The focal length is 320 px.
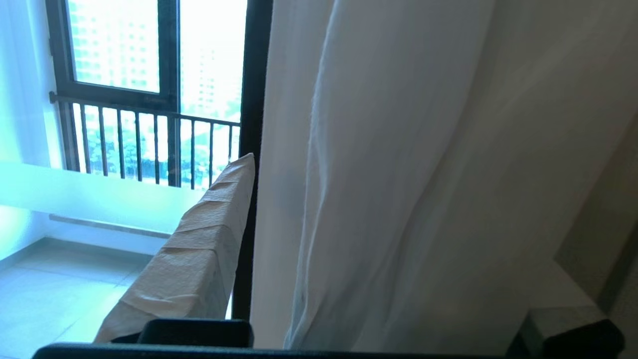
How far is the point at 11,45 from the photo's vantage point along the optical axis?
1.83m

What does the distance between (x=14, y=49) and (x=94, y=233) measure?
119.7cm

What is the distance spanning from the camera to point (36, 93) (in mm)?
1971

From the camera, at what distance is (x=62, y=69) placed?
201.7 cm

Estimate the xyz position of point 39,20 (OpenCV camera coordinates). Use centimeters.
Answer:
(-170.1, -99.7, 189.1)

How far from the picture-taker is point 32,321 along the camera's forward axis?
5.560 ft

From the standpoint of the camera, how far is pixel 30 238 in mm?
2123

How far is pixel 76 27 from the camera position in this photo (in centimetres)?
193.9

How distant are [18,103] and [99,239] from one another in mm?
961

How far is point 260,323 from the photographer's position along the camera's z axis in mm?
556

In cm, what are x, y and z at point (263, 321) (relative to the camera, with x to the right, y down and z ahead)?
(-10.2, 23.8, 55.8)

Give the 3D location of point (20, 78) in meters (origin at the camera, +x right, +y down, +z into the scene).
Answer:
(-1.819, -0.649, 1.894)

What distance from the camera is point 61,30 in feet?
6.39

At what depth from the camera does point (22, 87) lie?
1.91m
